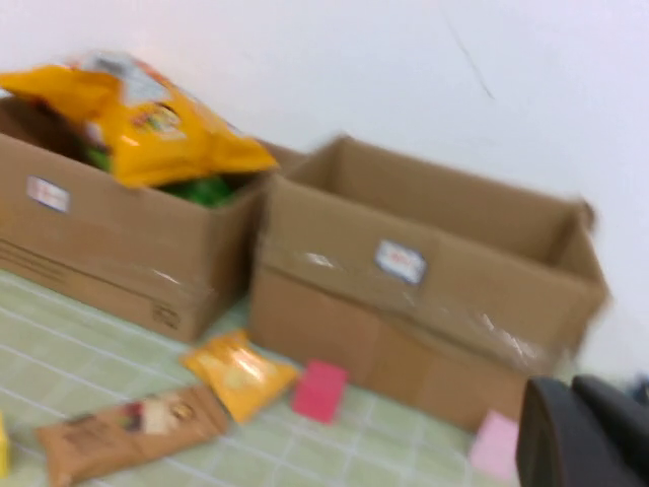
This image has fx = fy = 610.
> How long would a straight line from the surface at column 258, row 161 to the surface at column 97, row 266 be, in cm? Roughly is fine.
Best guess: 19 cm.
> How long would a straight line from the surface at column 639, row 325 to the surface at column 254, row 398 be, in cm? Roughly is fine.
Best guess: 44 cm.
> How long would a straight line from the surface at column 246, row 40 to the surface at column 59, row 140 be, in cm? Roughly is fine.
Best guess: 25 cm.
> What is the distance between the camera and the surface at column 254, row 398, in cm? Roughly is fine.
It's about 54 cm away.
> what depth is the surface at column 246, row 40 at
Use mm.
That's 687 mm.
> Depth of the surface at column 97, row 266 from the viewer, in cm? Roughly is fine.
I'd say 59 cm.
